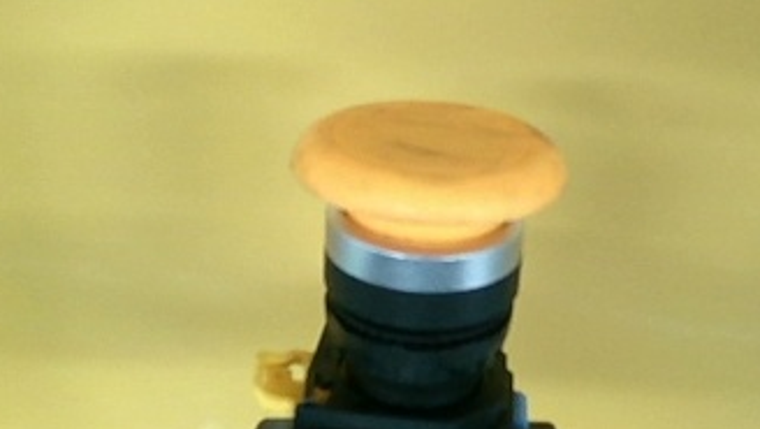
The yellow-orange cap at (427, 175) length? In centimeters, please. Leave out the unit.
=> 4.0
